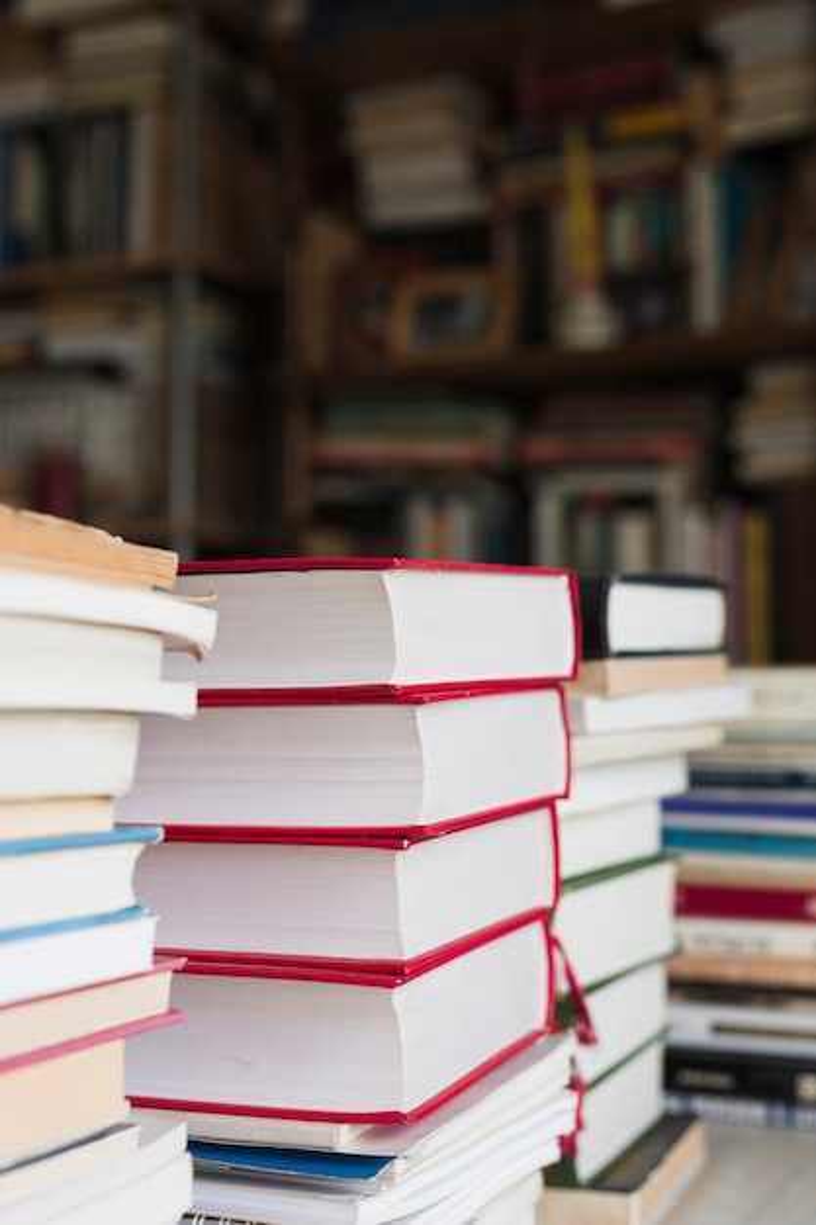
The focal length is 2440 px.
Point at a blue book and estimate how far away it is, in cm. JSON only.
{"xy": [292, 1165], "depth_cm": 114.3}
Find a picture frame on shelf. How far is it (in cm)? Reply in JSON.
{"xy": [453, 314], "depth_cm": 384.5}
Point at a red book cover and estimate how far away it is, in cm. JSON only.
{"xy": [368, 983], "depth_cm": 113.7}
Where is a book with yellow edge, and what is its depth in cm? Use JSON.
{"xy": [633, 1179], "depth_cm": 139.8}
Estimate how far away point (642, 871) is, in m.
1.506
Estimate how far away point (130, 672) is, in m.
1.046
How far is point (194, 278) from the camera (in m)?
3.871
